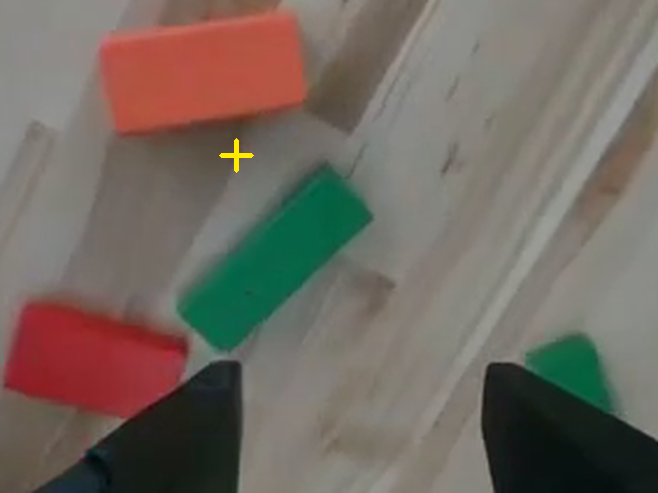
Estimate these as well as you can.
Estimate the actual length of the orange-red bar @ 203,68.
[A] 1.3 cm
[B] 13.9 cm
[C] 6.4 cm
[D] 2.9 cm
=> [C]
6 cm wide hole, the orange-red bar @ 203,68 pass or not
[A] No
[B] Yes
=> [B]
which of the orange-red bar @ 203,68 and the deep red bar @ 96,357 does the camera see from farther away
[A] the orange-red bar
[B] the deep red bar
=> [B]
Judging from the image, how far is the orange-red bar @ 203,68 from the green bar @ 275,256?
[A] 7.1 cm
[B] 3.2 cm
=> [A]
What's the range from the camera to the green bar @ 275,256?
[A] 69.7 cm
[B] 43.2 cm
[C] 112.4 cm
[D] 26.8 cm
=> [D]
